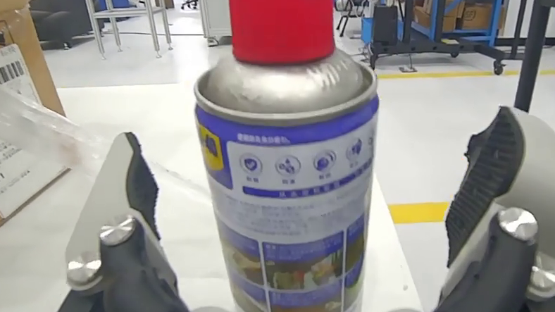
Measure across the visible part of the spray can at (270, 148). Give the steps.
True size ~ 5.9 cm
Edges: (201, 148), (375, 148)
Apparent size = 375 - 201 = 174 px
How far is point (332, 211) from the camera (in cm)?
11.5
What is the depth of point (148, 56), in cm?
314.7
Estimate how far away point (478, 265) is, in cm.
7.1
